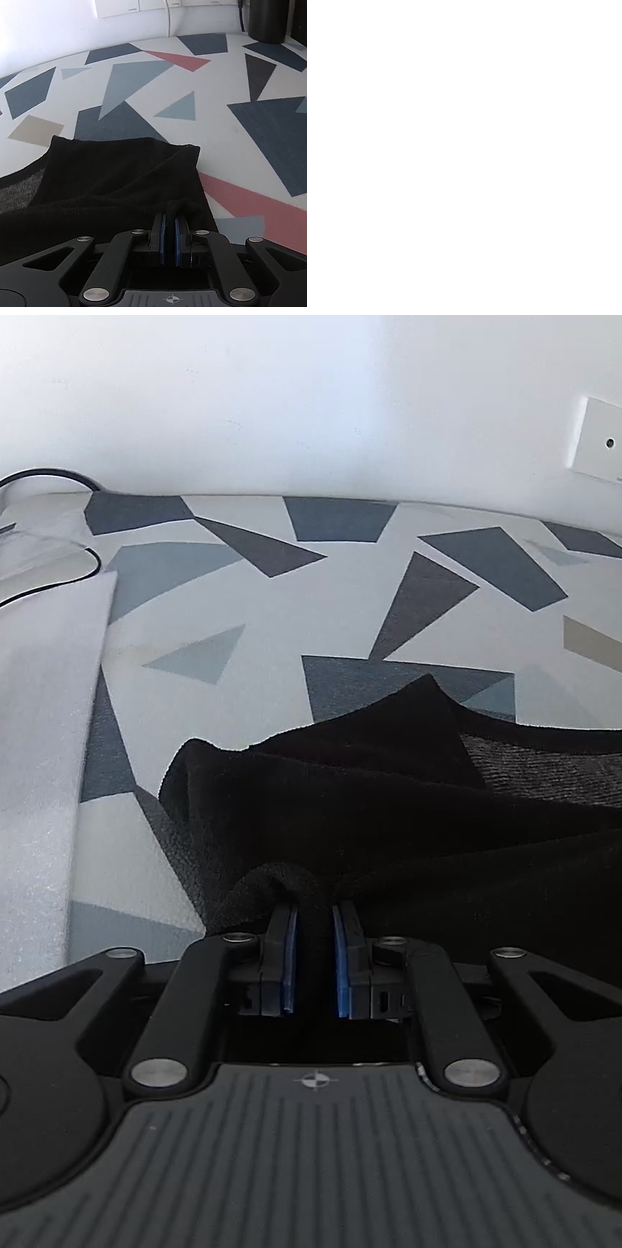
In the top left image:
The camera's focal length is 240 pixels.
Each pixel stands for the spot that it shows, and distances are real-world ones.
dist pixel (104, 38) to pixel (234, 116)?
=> about 34.5 centimeters
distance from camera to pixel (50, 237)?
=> about 14.6 centimeters
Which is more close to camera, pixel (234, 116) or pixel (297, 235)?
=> pixel (297, 235)
